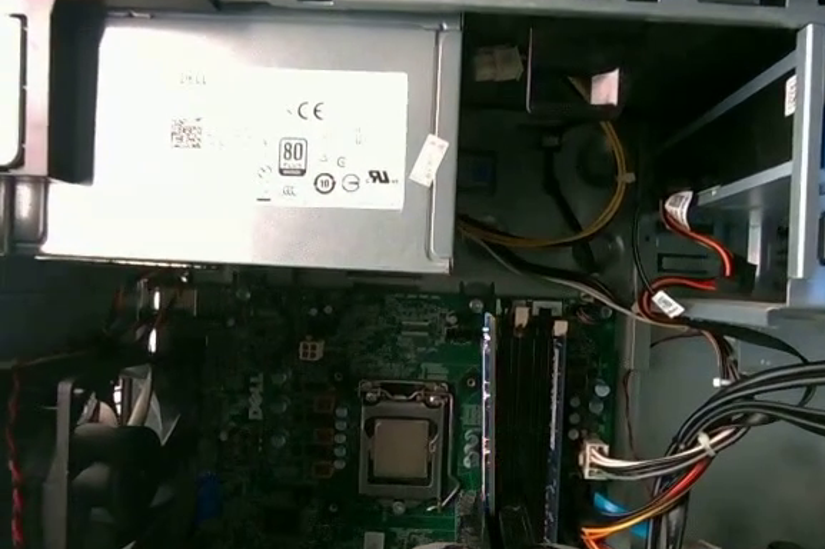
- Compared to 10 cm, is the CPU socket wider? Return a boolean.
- false
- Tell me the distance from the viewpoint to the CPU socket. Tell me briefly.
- Somewhere near 31.6 cm.
